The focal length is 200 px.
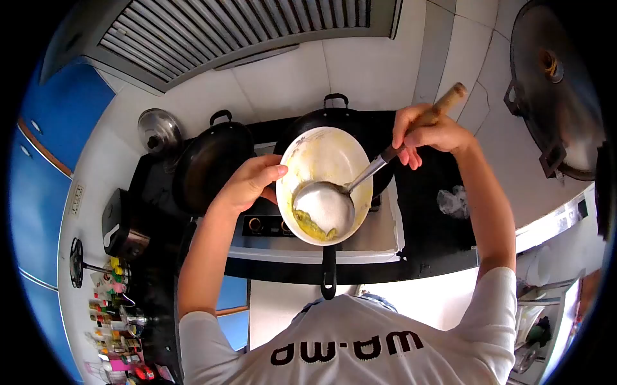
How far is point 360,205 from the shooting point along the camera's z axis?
0.379m

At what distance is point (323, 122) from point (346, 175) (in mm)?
280

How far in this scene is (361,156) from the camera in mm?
354

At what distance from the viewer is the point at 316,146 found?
0.338 m

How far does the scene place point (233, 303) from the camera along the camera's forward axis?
3.764 ft

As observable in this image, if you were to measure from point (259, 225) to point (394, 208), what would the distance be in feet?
1.365

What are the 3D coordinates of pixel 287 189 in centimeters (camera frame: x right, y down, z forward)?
(-3.8, -0.4, 31.5)

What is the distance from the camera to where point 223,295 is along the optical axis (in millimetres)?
1139

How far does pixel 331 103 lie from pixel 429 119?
0.517m

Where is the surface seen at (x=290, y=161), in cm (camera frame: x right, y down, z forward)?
(-3.4, -4.7, 30.8)

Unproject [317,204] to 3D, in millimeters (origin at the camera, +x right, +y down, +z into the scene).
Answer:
(10, 21, 334)

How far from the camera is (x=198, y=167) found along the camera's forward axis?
577 millimetres

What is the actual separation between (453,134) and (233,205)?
0.322m

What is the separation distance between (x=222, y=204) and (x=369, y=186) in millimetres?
269

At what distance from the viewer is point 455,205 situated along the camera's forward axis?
19.65 inches

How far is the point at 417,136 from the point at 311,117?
423 mm

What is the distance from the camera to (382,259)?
1.710 ft

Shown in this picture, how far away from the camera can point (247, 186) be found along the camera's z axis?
0.876 ft
